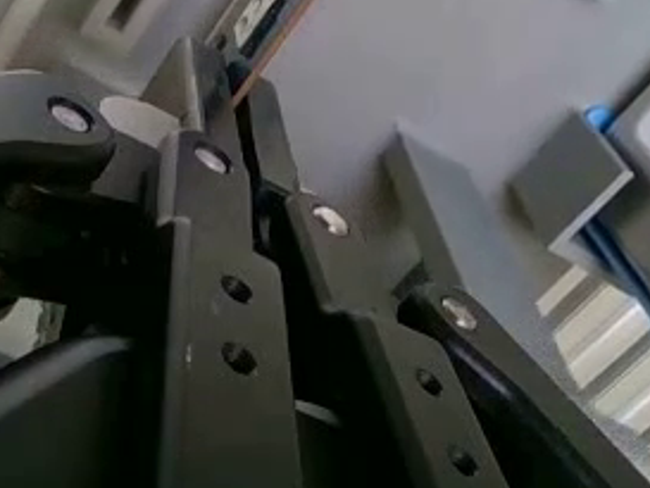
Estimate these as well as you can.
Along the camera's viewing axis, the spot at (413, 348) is 103 millimeters out.
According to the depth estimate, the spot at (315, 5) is 279 millimeters from the camera.
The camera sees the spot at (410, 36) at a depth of 290 millimeters.
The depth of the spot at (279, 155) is 142 millimeters.
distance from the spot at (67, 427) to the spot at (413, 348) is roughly 41 millimeters
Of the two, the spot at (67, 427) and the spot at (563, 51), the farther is the spot at (563, 51).
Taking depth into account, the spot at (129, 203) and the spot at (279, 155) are 37 millimeters apart.
